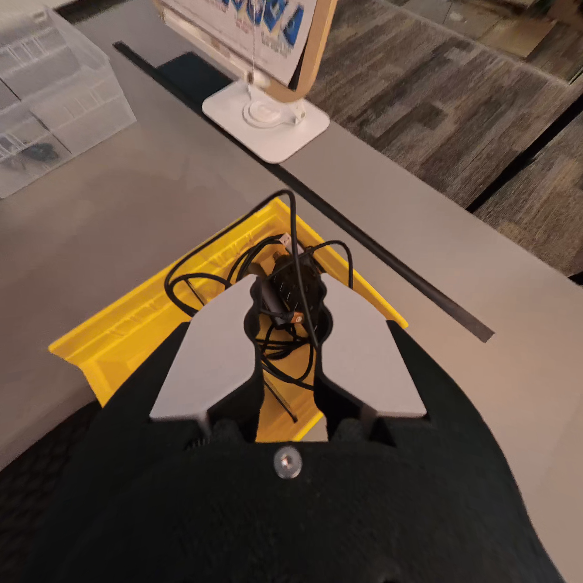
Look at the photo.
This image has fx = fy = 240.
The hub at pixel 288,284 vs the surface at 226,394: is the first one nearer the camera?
no
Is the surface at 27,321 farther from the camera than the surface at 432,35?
no
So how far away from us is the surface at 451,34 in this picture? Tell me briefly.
Estimated at 186.5 cm.
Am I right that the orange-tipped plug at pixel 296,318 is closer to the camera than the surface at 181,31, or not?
yes
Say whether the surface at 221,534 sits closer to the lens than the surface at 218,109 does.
yes
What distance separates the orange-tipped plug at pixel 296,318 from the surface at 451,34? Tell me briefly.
It's about 282.9 cm.
